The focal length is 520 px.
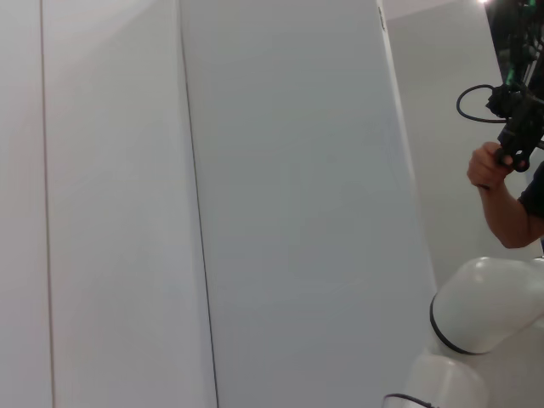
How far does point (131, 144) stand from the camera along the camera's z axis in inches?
31.52

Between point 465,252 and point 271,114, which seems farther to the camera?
point 465,252

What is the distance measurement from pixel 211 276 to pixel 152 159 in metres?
0.249

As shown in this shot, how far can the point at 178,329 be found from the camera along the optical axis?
32.81 inches

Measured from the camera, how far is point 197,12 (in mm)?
1061

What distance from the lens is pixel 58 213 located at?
2.022ft

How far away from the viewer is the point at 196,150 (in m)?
1.020

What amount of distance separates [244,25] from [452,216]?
1.072 meters

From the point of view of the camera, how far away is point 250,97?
0.986 m

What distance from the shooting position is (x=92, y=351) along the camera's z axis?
62.9 cm

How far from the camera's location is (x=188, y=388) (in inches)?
32.53

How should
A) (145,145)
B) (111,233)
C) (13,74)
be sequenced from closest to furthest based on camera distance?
(13,74)
(111,233)
(145,145)

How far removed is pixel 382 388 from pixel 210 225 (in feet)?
1.358

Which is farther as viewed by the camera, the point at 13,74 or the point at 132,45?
the point at 132,45

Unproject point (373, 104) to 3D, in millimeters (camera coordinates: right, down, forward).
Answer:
(184, -174, 890)

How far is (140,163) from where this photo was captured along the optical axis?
819mm

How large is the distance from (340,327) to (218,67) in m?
0.548

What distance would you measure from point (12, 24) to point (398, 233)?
2.019 feet

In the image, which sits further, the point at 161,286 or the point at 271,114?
the point at 271,114

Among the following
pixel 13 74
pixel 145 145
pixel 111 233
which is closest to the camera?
pixel 13 74

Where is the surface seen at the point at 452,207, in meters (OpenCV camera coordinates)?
(0.629, 0.005, 1.759)

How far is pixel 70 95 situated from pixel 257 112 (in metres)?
0.381

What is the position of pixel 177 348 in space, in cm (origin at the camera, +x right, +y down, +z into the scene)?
(-14.0, 22.5, 81.8)
